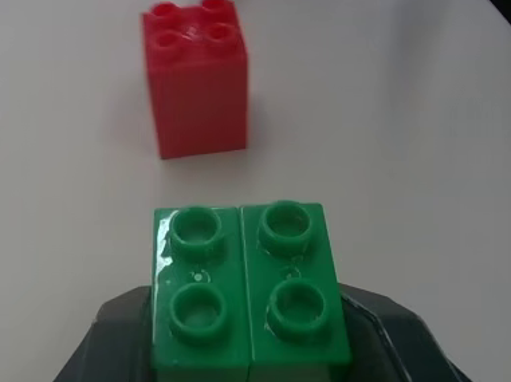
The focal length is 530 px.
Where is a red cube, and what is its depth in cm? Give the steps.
Pixel: (197, 67)
Edge pixels: (189, 7), (208, 152)
Apparent size = sqrt((208 - 189)^2 + (152 - 7)^2) = 146 px
Physical size ≈ 4.4 cm
Depth = focal length * physical size / apparent size = 530 * 4.4 / 146 = 16.0 cm
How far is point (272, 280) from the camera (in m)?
0.086
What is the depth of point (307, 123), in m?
0.176
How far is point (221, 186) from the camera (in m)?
0.166
